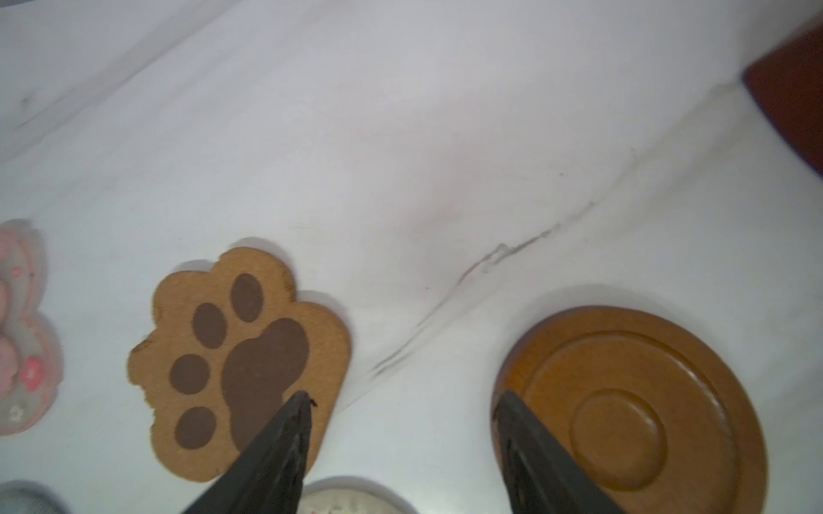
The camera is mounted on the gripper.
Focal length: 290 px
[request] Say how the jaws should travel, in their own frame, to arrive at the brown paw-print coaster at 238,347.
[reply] left by 0.09 metres; down by 0.03 metres; forward by 0.06 metres
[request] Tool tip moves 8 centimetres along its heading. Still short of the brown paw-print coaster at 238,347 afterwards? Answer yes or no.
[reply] no
